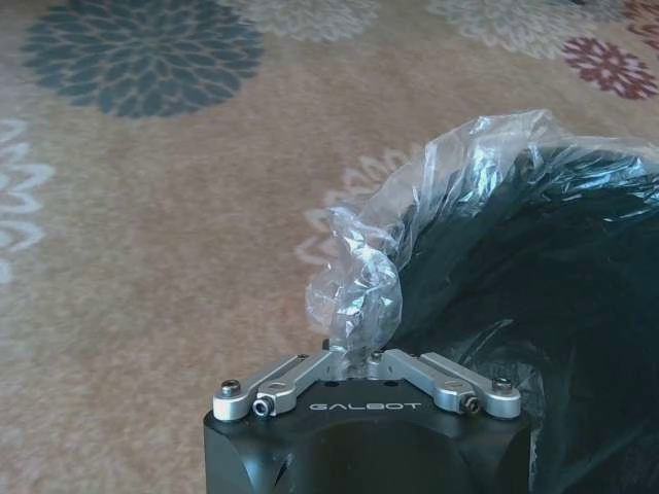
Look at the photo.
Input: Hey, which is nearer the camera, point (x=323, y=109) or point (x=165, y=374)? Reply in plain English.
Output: From the camera's viewpoint, the closer of point (x=323, y=109) and point (x=165, y=374) is point (x=165, y=374).
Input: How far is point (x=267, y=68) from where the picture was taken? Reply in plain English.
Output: Relative to the camera, point (x=267, y=68) sits at a depth of 27.3 inches.
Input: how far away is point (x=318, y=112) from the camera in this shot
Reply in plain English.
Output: The depth at point (x=318, y=112) is 25.8 inches.
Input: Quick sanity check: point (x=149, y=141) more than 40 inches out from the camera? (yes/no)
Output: No.
